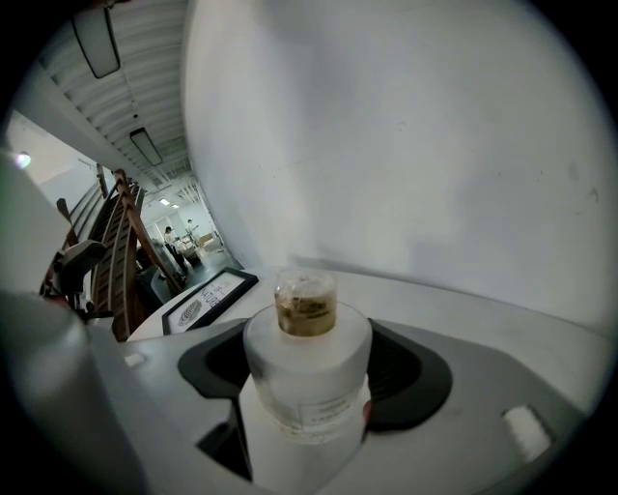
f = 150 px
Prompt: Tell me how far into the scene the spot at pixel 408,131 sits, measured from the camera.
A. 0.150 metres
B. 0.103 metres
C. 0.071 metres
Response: B.

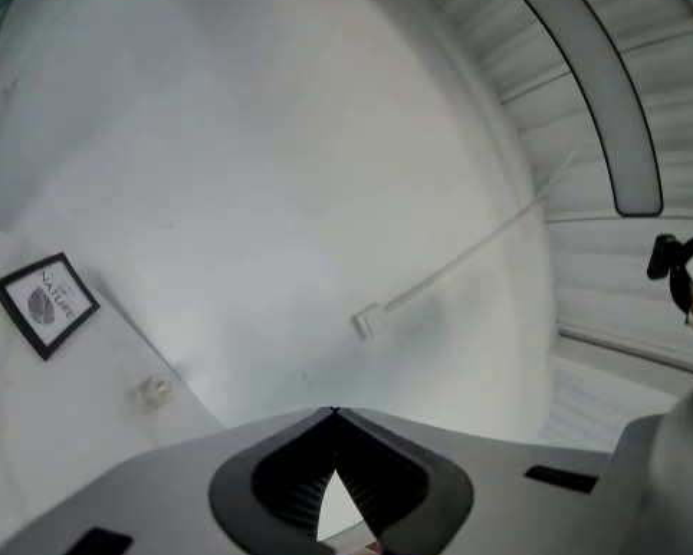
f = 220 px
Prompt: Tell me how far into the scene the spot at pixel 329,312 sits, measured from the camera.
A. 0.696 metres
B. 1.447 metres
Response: A.

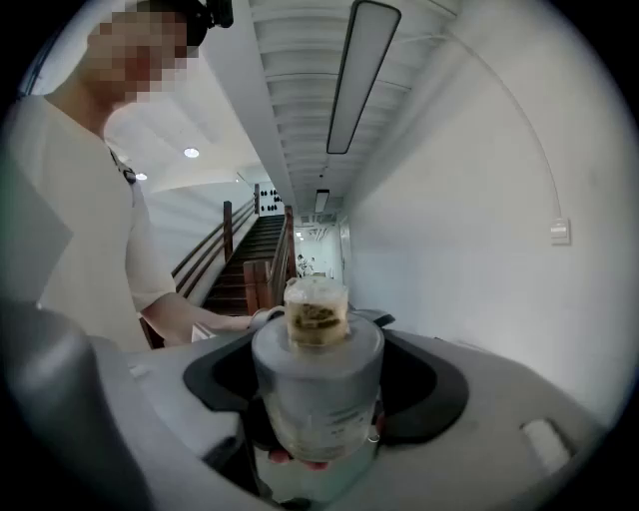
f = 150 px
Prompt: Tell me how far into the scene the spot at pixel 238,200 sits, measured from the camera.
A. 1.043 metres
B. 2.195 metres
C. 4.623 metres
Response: C.

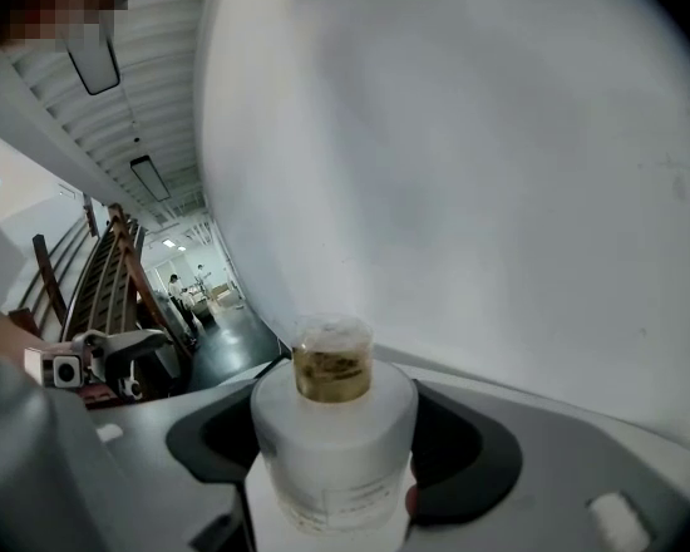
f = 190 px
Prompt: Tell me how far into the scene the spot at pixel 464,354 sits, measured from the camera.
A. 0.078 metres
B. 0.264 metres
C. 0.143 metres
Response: B.

